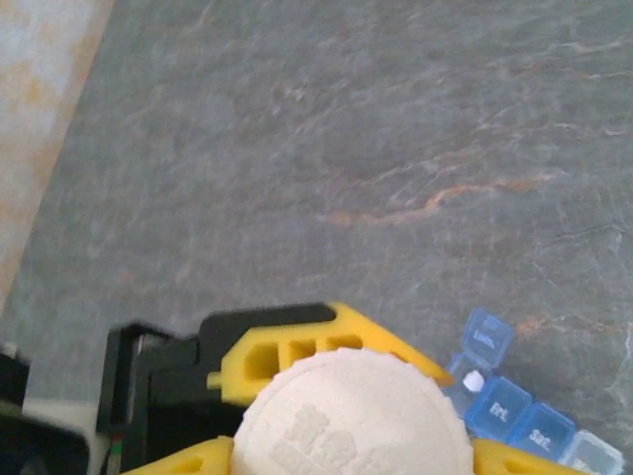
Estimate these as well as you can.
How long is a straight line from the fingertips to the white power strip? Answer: No white power strip in view, so I can't say.
